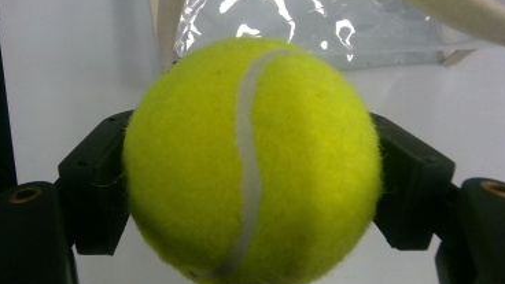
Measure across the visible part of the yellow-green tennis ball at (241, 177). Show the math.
Real span ≈ 6.5 cm
Edges: (161, 257), (342, 77)
Span in the image = √((342 - 161)² + (257 - 77)²) = 255 px
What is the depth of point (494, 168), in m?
0.255
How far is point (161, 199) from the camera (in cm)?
6.7
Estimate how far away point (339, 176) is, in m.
0.065
